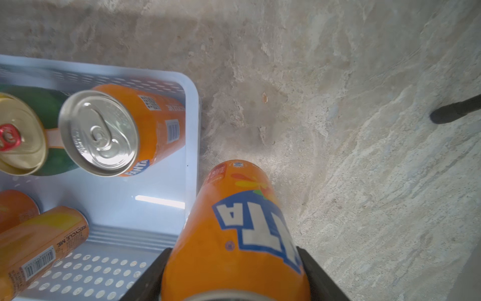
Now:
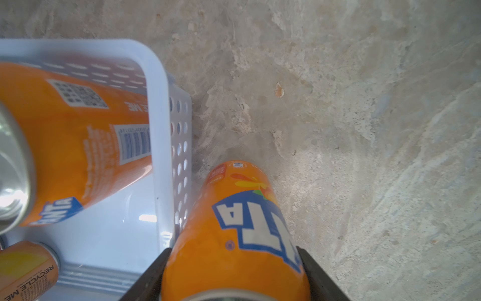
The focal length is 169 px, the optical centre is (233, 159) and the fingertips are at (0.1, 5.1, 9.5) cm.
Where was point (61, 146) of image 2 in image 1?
[148, 132]
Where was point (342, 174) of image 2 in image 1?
[306, 159]
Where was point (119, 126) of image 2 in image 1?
[167, 120]
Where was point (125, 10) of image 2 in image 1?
[153, 31]
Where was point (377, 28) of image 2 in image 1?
[330, 60]
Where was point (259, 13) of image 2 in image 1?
[252, 42]
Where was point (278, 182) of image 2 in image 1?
[262, 164]
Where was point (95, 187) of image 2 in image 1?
[157, 155]
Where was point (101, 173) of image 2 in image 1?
[160, 148]
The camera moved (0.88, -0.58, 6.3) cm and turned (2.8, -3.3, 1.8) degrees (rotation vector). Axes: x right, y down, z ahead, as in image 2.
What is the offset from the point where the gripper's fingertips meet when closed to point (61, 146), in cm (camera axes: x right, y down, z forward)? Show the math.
Match in image 1: (148, 132)
Lens distortion: small
With the camera's turn undone = (148, 132) rotated by (-2.8, 3.3, -1.8) degrees = (160, 143)
Shift in x = 160 - 61 = 99 px
Pixels from centre = 160 - 233 = -73 px
Depth = (focal length * move right - pixels from centre * move ahead) / shift = (169 * 0.88 - (-73) * 6.3) / 99 = (148.72 - (-459.9)) / 99 = 608.62 / 99 = 6.1 cm
Right of the camera = (x - centre x) * depth / focal length = (61 - 233) * 6.1 / 169 = -6.2 cm
Down from the camera = (y - centre y) * depth / focal length = (146 - 159) * 6.1 / 169 = -0.5 cm
From the fingertips = (right, down, depth) - fingertips = (-6.2, -0.5, 6.1) - (0.1, 5.1, 9.5) = (-6.3, -5.6, -3.4) cm
Would the fingertips close on that exact spot? no
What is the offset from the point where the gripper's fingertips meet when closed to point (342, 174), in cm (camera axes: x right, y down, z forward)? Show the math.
Match in image 1: (306, 159)
Lens distortion: small
With the camera's turn undone = (306, 159) rotated by (-2.8, 3.3, -1.8) degrees = (318, 165)
Shift in x = 318 - 342 = -24 px
Pixels from centre = 318 - 233 = 85 px
Depth = (focal length * move right - pixels from centre * move ahead) / shift = (169 * 0.88 - 85 * 6.3) / (-24) = (148.72 - 535.5) / (-24) = -386.78 / (-24) = 16.1 cm
Right of the camera ≈ 10.5 cm
Down from the camera ≈ 1.3 cm
From the fingertips = (right, down, depth) - fingertips = (10.5, 1.3, 16.1) - (0.1, 5.1, 9.5) = (10.4, -3.8, 6.6) cm
Would the fingertips close on that exact spot? no
